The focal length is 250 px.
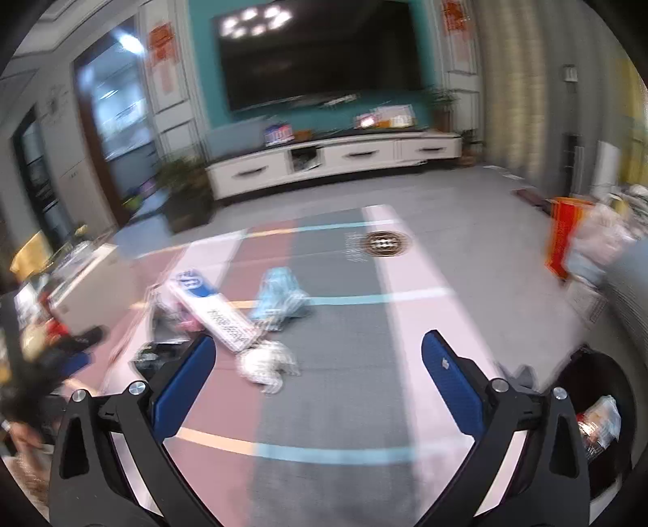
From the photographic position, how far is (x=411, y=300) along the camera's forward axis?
32.4 centimetres

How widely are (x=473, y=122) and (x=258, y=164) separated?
2.116 metres

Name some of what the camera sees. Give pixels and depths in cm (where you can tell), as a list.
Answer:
- low TV cabinet (336, 160): 175.6 cm
- light blue bag (279, 295): 30.7 cm
- white crumpled wad (267, 365): 25.0 cm
- dark bin (595, 409)

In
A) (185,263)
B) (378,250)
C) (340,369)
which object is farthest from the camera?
(185,263)

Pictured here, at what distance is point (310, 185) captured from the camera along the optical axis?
6.297 feet

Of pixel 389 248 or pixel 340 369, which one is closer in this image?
pixel 340 369

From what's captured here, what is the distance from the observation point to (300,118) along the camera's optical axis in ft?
5.845

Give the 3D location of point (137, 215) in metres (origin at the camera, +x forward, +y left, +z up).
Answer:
(2.431, 2.279, 0.599)

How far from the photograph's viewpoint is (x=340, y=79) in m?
1.597

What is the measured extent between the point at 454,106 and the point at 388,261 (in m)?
2.332

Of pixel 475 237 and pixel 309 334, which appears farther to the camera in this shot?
pixel 475 237

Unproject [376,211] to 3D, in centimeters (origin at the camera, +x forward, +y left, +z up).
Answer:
(54.1, -12.4, 11.6)

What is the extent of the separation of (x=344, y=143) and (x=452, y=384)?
6.124ft

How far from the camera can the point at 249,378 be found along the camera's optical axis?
26.2 cm

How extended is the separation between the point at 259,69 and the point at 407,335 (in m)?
2.072

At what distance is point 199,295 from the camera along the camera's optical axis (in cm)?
29.5

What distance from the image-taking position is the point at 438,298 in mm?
317

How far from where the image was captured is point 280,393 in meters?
0.244
